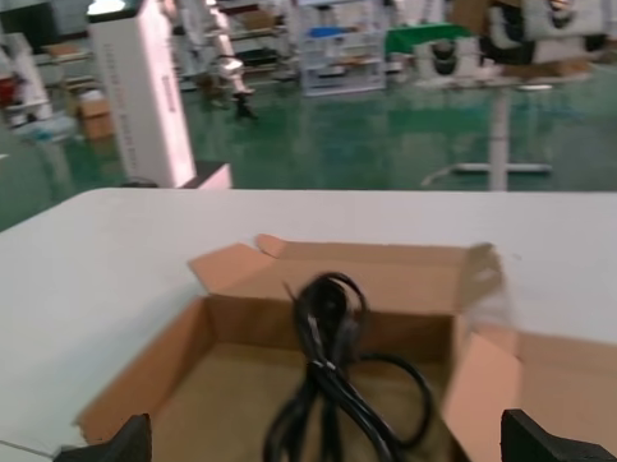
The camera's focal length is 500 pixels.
Find which of the surface at (x=418, y=239) and the surface at (x=326, y=22) lies farther from the camera. Use a full sentence.
For the surface at (x=418, y=239) versus the surface at (x=326, y=22), the deeper object is the surface at (x=326, y=22).

Find which of the surface at (x=489, y=15) and the surface at (x=144, y=56) lies farther from the camera. Use a full sentence.
For the surface at (x=489, y=15) versus the surface at (x=144, y=56), the deeper object is the surface at (x=144, y=56).

Find which of the surface at (x=560, y=92) and the surface at (x=127, y=244) lies farther from the camera. Use a full sentence.
For the surface at (x=560, y=92) versus the surface at (x=127, y=244), the deeper object is the surface at (x=560, y=92).

